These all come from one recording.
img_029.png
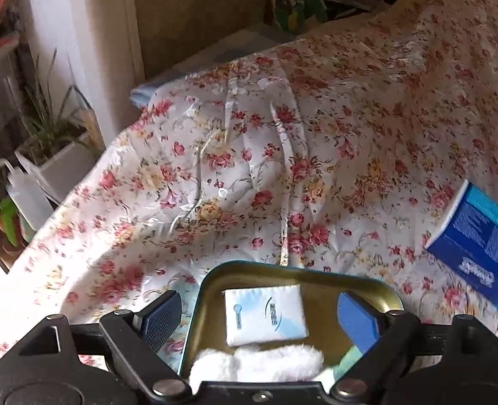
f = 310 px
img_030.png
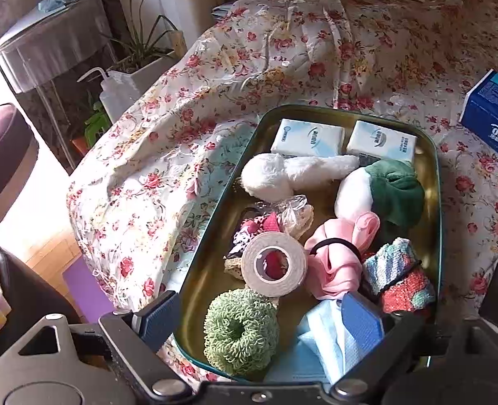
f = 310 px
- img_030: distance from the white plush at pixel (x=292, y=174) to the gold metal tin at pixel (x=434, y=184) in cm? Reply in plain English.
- Somewhere around 14.7 cm.
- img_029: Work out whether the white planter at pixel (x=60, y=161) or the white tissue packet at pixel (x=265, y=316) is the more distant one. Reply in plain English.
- The white planter, it's more distant.
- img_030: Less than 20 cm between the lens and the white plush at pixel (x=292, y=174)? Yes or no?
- no
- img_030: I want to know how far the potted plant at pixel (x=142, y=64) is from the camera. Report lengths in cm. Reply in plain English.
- Estimated at 59.5 cm.
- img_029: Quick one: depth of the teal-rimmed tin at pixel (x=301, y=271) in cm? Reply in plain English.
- Depth: 29.5 cm.
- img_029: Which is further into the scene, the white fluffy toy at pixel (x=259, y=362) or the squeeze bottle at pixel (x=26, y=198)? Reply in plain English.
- I'd go with the squeeze bottle.
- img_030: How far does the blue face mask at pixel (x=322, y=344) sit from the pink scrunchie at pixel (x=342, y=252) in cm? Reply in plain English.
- Roughly 7.0 cm.
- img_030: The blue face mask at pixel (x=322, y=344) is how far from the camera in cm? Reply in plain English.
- It's about 19.2 cm away.
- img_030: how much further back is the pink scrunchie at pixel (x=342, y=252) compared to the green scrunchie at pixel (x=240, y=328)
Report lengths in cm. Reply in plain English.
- 3.0 cm, approximately.
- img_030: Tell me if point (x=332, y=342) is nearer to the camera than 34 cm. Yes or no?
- yes
